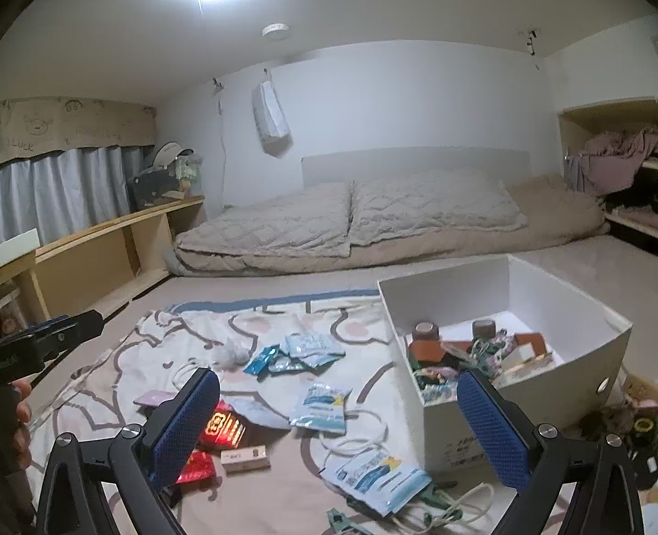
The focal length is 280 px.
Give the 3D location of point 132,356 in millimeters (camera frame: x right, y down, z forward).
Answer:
(-439, 186, 492)

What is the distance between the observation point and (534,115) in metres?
1.011

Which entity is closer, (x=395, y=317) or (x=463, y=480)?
(x=463, y=480)

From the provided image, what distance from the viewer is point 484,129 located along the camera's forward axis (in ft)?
3.608

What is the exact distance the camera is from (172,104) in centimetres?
123.2

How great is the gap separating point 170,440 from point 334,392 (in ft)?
1.036

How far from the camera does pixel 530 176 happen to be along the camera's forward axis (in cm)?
112.4

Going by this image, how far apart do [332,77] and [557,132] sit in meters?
1.215

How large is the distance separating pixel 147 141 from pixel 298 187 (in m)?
0.948

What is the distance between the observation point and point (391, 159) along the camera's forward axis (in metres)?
1.217

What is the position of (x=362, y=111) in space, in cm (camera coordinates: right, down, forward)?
(14.6, -73.2, 116.3)

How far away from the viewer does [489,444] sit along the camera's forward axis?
0.069 m

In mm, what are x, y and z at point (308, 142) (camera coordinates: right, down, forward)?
(-101, -595, 1245)

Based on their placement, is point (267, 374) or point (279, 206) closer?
point (267, 374)

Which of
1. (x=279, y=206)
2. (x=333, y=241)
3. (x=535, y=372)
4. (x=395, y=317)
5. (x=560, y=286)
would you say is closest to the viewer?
(x=535, y=372)

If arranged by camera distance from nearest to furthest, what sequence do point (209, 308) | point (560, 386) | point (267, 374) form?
point (560, 386), point (267, 374), point (209, 308)

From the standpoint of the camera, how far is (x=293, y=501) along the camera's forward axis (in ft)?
0.685

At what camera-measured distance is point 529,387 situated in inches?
6.85

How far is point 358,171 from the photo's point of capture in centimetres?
125.7

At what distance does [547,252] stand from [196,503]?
1117 mm

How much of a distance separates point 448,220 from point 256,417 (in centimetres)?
88.2

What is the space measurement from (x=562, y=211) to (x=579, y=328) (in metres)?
0.928

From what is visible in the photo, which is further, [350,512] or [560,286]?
[560,286]
